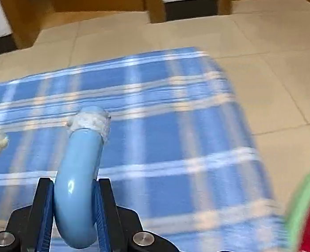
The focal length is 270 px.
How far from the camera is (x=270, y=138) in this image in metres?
0.931

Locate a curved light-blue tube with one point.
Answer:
(77,190)

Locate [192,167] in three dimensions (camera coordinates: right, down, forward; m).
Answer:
(0.029, 0.031, 0.206)

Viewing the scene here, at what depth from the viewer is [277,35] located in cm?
140.5

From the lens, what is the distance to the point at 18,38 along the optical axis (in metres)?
1.563

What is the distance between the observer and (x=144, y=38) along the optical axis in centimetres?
149.3

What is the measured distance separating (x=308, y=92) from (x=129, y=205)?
3.774ft

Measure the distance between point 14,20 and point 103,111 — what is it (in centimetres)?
170.8

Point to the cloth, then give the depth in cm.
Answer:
[171, 122], 24.1 cm

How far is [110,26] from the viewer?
1.652m

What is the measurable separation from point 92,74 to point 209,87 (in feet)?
0.432

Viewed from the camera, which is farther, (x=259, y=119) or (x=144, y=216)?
(x=259, y=119)

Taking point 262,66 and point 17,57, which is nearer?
point 262,66

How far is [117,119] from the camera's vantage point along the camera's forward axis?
0.819 ft

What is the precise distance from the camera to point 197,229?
171 millimetres

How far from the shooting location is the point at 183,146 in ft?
0.729

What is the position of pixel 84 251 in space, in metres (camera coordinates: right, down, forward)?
(-0.042, 0.083, 0.163)

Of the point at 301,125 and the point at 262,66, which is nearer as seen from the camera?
the point at 301,125

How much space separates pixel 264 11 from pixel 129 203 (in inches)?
71.91
